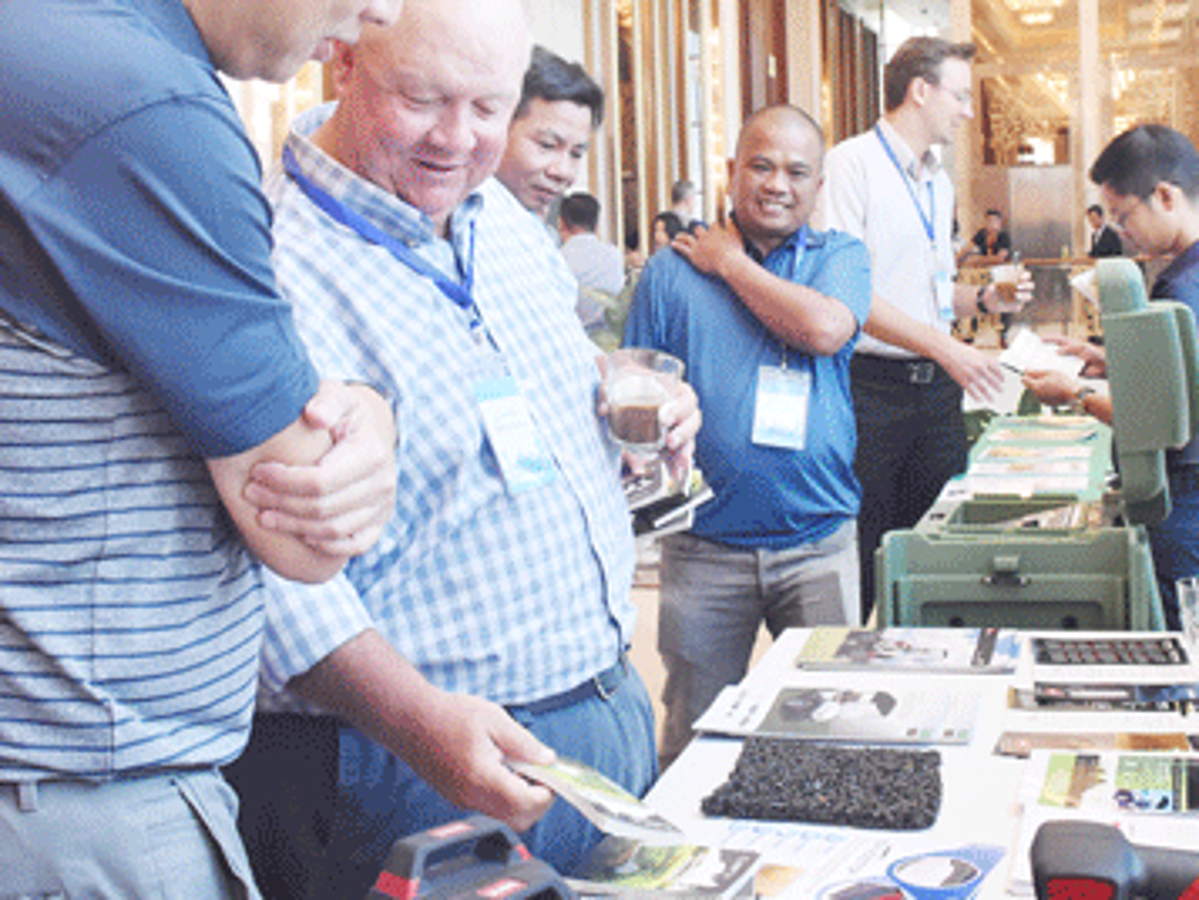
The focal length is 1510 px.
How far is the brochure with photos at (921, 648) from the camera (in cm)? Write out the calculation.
Edge pixels: (800, 651), (1020, 651)
True size ≈ 34.9 cm
Size in pixels = 1020 - 800 = 220 px
Distance from the camera = focal length × true size / size in pixels = 1510 × 34.9 / 220 = 239.5 cm
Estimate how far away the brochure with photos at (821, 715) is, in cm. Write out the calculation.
Edge pixels: (705, 715), (977, 715)
True size ≈ 37.0 cm
Size in pixels = 977 - 705 = 272 px
Distance from the camera = focal length × true size / size in pixels = 1510 × 37.0 / 272 = 205.4 cm
